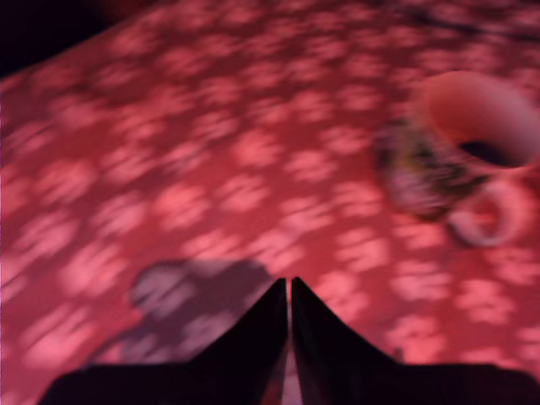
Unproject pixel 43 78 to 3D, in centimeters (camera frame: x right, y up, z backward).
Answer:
(-17.8, 10.0, -29.7)

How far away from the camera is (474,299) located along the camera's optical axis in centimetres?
25.5

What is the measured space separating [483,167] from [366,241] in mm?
90

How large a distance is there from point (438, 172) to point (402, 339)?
0.347 feet

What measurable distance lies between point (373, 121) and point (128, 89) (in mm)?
206

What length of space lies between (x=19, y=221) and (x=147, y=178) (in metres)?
0.087

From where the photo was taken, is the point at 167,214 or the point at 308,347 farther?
the point at 167,214

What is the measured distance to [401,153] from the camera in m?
0.265

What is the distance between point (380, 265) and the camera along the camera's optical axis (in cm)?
26.3

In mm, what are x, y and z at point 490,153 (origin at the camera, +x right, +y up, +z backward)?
(159, 39, -279)

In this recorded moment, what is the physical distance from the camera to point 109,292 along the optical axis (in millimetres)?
240

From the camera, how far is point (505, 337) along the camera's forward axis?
0.244m

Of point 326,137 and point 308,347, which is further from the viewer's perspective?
point 326,137

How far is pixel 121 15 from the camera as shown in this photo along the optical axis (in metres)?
0.374

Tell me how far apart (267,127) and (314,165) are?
52 millimetres

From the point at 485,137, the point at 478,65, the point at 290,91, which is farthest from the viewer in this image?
the point at 478,65

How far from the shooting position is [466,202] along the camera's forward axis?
0.249 m

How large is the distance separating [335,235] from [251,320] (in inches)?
7.19

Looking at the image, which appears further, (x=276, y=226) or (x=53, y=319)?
(x=276, y=226)

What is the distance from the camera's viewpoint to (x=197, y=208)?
0.274 meters

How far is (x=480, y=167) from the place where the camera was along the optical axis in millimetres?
217

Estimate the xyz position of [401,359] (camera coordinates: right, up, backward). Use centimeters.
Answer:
(7.7, -9.3, -23.0)

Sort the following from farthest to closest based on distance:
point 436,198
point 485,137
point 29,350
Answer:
1. point 485,137
2. point 436,198
3. point 29,350
